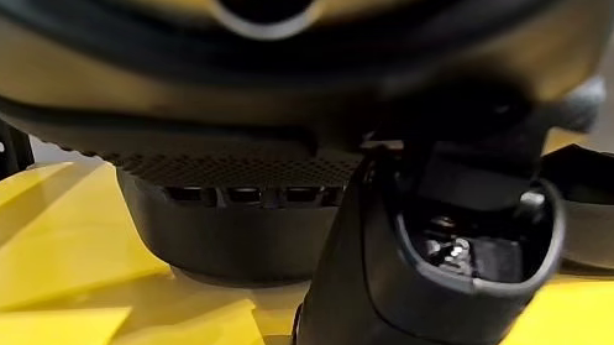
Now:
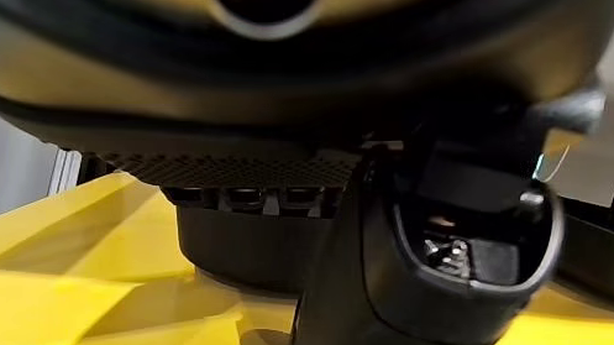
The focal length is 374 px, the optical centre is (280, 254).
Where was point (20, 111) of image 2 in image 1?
on the gripper
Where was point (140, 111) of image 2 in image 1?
on the gripper
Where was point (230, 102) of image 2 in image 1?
on the gripper
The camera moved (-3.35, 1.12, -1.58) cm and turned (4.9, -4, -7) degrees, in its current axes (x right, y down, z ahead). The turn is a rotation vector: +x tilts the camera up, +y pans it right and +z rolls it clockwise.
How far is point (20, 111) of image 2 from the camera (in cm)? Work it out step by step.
In image 1: it moves with the camera, so can't triangulate
Depth ≈ 5.6 cm
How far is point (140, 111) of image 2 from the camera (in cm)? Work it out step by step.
In image 1: it moves with the camera, so can't triangulate
Depth ≈ 5.4 cm
